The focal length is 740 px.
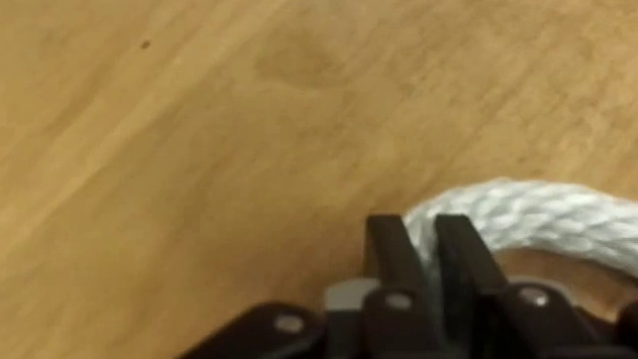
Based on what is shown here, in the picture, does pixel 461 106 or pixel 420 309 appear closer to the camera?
pixel 420 309

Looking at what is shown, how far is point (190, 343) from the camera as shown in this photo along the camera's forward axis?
182mm

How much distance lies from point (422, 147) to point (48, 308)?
0.110 metres

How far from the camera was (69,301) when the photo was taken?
0.600 feet

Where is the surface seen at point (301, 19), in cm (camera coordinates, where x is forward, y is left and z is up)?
(22.8, 0.5, 4.8)

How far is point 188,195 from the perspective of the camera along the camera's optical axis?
199 millimetres

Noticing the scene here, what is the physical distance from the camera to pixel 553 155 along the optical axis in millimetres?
217

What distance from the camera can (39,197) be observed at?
0.637ft

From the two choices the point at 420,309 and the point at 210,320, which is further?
the point at 210,320

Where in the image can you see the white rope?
(601, 222)

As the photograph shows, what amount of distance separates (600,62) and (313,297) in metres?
0.119

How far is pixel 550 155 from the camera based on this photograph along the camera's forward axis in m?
0.217

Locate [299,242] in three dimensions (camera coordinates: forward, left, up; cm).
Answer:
(19.6, 0.5, -1.7)

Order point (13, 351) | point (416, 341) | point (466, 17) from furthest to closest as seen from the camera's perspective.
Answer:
point (466, 17)
point (13, 351)
point (416, 341)

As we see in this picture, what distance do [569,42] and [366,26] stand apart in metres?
0.064

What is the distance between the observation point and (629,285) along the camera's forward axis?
0.637ft

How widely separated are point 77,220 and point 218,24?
0.072m

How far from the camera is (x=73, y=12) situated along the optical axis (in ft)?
0.723
